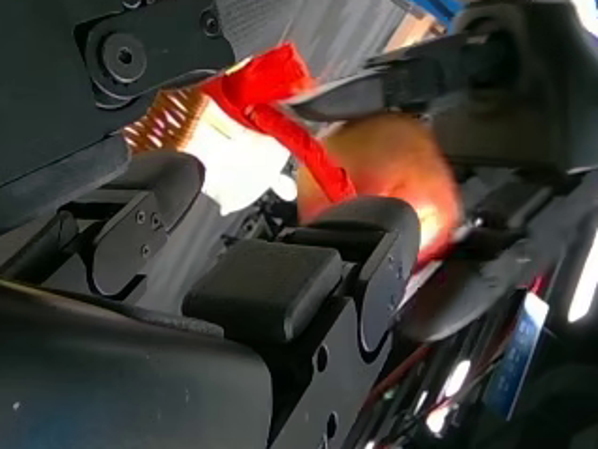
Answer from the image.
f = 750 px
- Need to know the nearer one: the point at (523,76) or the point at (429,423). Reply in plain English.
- Between the point at (523,76) and the point at (429,423), the one more in the foreground is the point at (523,76).
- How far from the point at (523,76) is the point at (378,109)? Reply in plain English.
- The estimated distance from the point at (523,76) to the point at (378,109) is 2.6in.
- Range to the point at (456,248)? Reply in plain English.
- Relative to the camera, the point at (456,248) sits at a depth of 12.5in.
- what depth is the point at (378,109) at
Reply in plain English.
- Measured from the camera, the point at (378,109) is 12.0in away.
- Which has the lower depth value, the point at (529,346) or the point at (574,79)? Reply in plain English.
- In the depth comparison of the point at (529,346) and the point at (574,79), the closer one is the point at (574,79).
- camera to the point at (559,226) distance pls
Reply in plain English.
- Looking through the camera, the point at (559,226) is about 12.0in away.
